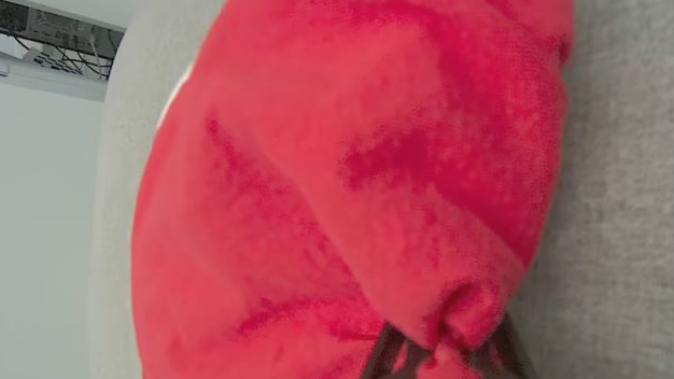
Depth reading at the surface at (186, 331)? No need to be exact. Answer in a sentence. Seen from the camera, the surface at (186, 331) lies at a depth of 146 mm.
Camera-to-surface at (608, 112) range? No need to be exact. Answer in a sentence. Seen from the camera, the surface at (608, 112) lies at a depth of 96 mm.
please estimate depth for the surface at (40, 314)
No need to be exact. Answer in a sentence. The distance from the camera to the surface at (40, 314) comes out to 937 mm.
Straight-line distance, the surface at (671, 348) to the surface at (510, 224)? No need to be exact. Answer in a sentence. The vector from the surface at (671, 348) to the surface at (510, 224) has a length of 34 mm.
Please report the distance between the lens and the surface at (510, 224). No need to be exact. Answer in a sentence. In camera coordinates, the surface at (510, 224) has a depth of 91 mm.
